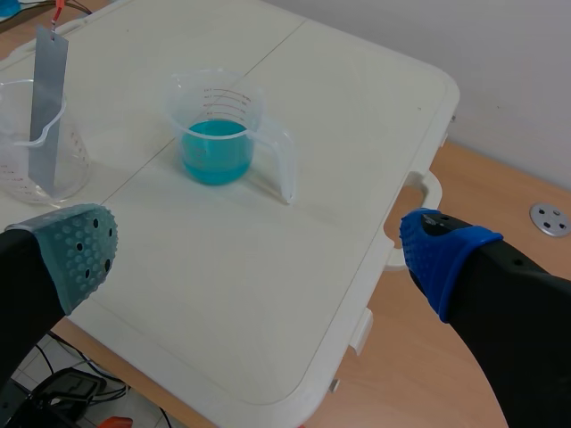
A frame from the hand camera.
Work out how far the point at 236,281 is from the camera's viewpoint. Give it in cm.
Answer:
32.2 cm
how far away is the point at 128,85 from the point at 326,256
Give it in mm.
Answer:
342 mm
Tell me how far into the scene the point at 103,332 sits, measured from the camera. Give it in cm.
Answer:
28.6 cm
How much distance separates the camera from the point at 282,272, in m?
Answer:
0.331 m
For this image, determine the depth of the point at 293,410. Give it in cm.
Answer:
26.7 cm
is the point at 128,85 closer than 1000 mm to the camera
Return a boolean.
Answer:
true
